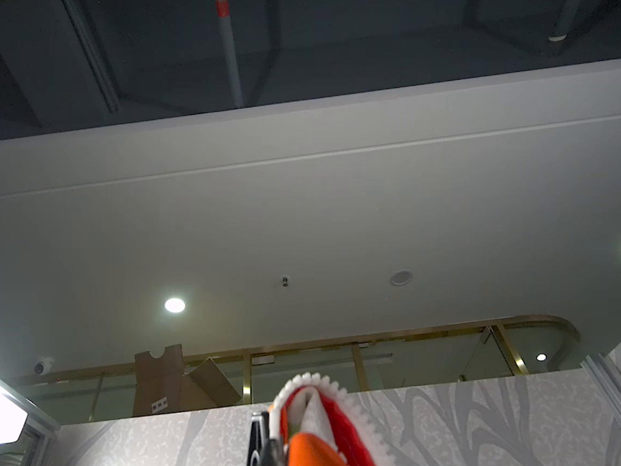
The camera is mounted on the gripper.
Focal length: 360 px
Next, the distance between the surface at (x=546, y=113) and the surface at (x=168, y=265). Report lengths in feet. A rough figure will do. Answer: 6
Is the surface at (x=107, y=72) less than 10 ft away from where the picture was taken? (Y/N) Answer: Y
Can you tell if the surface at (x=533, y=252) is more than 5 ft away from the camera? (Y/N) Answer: Y
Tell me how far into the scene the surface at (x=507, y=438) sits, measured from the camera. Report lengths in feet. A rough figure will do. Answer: 2
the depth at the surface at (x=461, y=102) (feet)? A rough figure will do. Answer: 5
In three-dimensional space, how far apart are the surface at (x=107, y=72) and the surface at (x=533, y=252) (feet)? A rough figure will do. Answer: 8
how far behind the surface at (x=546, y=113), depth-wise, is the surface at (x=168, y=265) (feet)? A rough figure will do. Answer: 1
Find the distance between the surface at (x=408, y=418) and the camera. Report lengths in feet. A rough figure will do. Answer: 2
